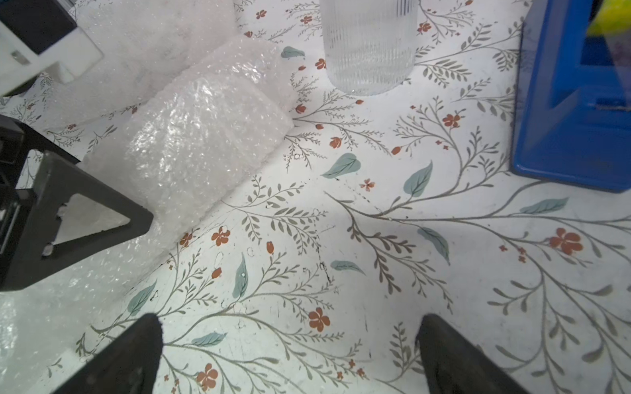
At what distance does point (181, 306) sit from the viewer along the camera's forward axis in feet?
0.708

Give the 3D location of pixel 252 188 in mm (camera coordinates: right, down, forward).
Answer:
(-61, -9, 247)

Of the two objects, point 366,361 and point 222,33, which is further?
point 222,33

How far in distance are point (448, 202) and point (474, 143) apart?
5.3 centimetres

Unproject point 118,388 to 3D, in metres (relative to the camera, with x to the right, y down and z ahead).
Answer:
(-0.055, 0.050, 0.073)

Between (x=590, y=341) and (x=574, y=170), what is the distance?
93 mm

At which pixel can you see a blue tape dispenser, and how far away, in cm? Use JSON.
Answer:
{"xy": [590, 90], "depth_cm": 14.8}

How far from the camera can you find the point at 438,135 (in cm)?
23.1

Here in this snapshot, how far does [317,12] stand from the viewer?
329mm

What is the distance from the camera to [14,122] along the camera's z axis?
0.455 ft

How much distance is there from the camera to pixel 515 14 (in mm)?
263

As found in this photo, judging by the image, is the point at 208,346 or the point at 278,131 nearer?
the point at 208,346

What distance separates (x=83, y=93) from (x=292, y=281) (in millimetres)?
435

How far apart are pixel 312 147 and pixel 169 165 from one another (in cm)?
12.5

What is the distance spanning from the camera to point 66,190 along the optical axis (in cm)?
13.3

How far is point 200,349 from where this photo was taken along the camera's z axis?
0.201 meters

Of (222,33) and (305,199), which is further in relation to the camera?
(222,33)

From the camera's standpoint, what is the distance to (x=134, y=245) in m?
0.206
